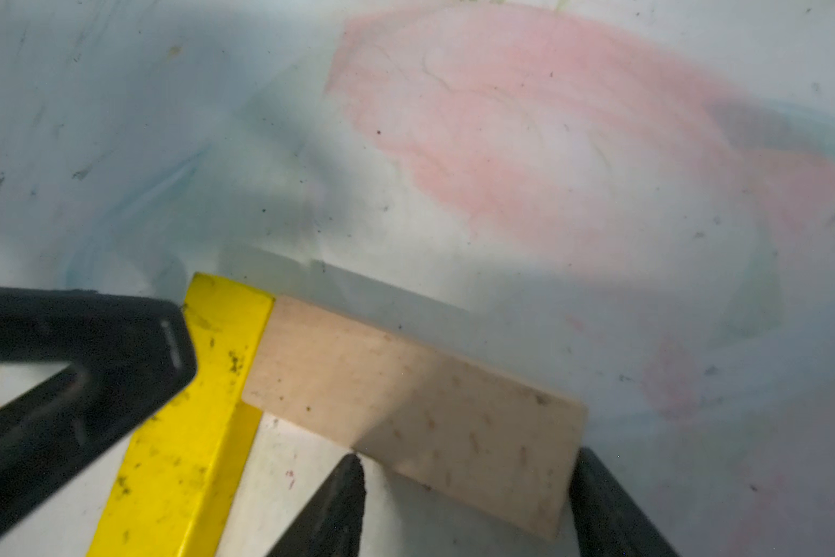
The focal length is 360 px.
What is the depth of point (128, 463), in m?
0.10
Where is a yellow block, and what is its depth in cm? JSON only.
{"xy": [164, 518], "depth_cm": 9.8}
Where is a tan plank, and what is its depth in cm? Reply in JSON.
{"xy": [478, 434], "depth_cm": 8.9}
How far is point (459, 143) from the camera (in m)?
0.12
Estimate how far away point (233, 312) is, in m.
0.11
